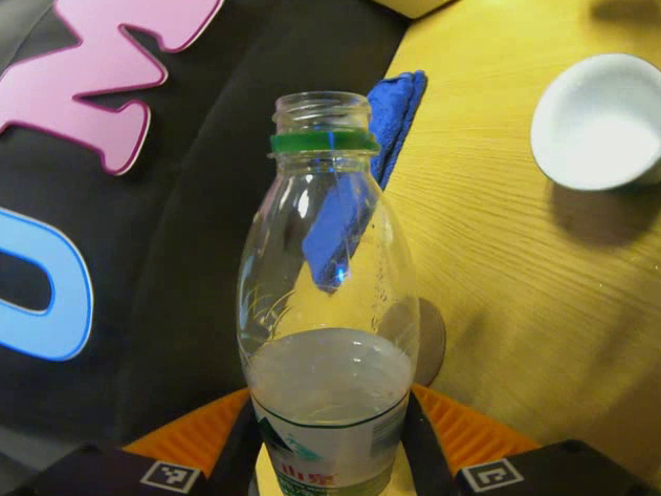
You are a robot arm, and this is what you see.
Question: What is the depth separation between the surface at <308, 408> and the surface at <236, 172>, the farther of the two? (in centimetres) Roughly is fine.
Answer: 40 centimetres

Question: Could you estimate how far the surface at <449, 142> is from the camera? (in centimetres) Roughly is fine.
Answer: 28 centimetres

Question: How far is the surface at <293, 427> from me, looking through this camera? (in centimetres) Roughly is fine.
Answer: 9 centimetres

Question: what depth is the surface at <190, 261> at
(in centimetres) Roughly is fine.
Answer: 51 centimetres

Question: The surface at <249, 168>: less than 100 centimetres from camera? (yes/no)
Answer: yes

